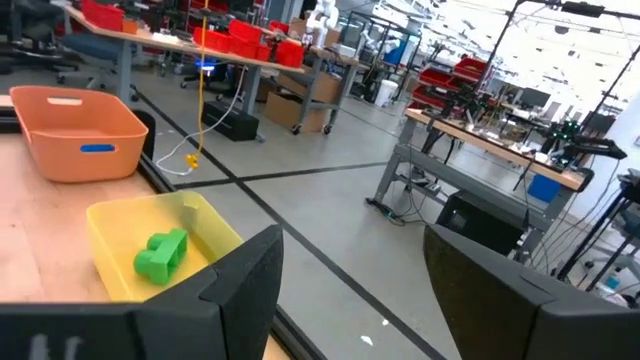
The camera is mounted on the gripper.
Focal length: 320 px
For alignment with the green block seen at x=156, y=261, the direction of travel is left.
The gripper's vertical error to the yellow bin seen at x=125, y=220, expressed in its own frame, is 11 centimetres down.
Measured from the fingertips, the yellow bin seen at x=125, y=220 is 35 centimetres away.
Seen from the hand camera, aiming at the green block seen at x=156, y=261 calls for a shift down.
